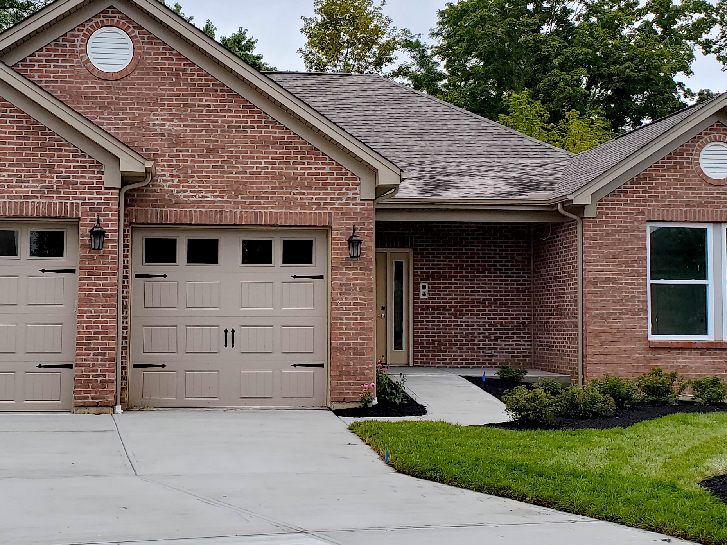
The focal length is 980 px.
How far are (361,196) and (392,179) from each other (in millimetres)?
476

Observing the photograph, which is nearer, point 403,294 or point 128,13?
point 128,13

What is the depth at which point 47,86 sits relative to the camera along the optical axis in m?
13.1

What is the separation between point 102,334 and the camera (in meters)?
11.9

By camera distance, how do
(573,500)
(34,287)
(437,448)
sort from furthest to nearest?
(34,287)
(437,448)
(573,500)

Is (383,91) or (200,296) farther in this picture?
(383,91)

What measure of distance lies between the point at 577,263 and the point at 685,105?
23.8 m

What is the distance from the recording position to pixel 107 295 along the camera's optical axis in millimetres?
11885

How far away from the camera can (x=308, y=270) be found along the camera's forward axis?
13147 millimetres

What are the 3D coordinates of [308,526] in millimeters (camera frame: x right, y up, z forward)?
(-400, -1818, 7067)

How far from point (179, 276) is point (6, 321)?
7.37 ft

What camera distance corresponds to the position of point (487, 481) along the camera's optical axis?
28.5 ft

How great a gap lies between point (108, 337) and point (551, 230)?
25.6 feet

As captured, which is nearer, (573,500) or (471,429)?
(573,500)

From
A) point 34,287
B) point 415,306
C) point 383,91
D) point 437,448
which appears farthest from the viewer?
point 383,91

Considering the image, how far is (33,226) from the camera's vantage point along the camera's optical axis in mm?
11957

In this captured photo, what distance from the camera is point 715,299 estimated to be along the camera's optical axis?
50.5 feet

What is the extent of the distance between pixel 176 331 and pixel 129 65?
3.65 meters

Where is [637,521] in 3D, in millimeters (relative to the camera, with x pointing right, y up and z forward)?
(2022, -1842, 7407)

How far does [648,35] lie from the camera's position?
35480 millimetres

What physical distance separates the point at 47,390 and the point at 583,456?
647cm

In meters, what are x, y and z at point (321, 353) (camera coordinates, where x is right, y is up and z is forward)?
(-0.57, -1.08, 13.13)

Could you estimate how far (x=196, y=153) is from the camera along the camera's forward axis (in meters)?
12.8
